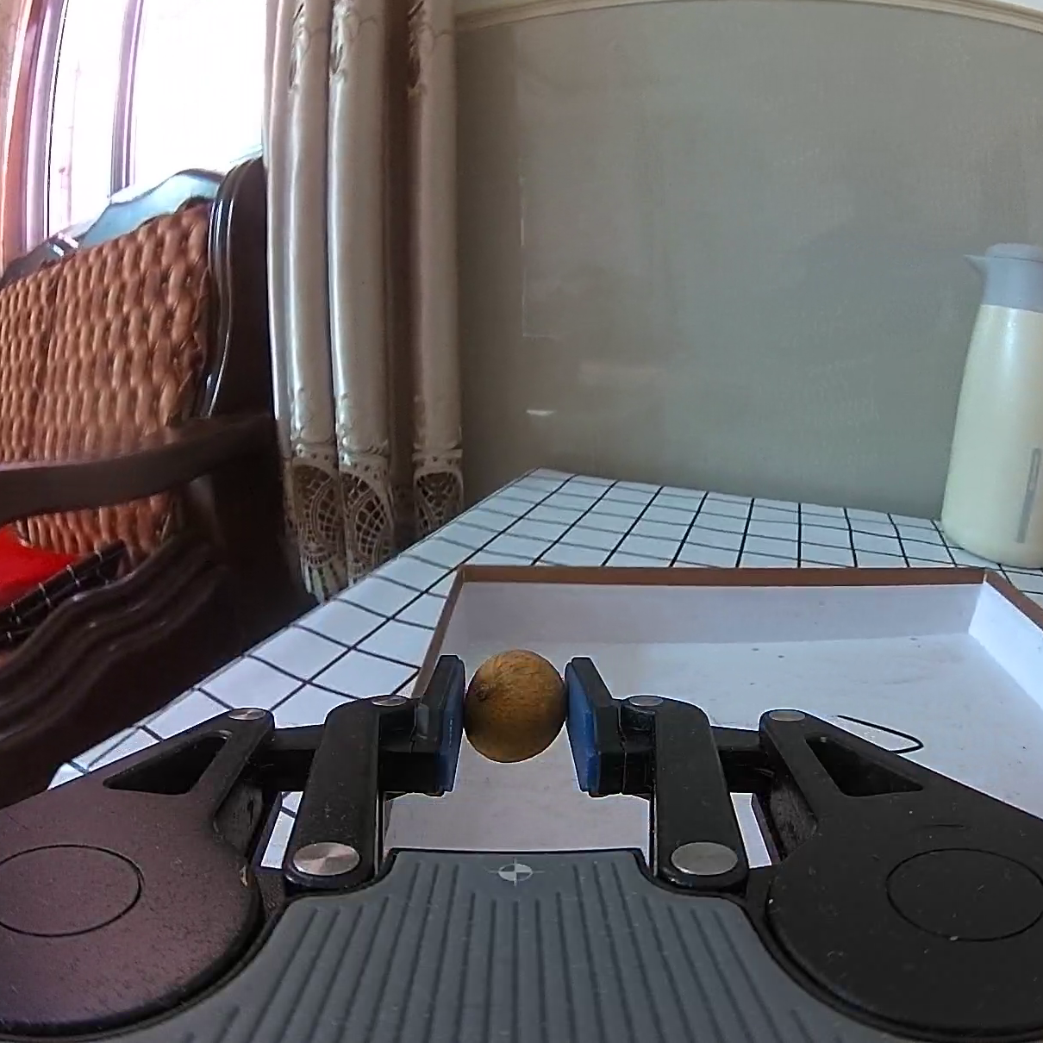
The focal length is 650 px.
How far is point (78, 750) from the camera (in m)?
0.513
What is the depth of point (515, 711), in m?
0.127
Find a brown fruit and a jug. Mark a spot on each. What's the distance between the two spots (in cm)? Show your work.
Brown fruit: at (514, 702), depth ≈ 12.8 cm
Jug: at (1026, 383), depth ≈ 39.9 cm
Gap in the image plane ≈ 44.6 cm
Depth gap = 39.9 - 12.8 = 27.1 cm
Straight-line distance = sqrt(gap in the image plane^2 + depth gap^2) = sqrt(44.6^2 + 27.1^2) = 52.2 cm
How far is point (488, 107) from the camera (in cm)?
64.7
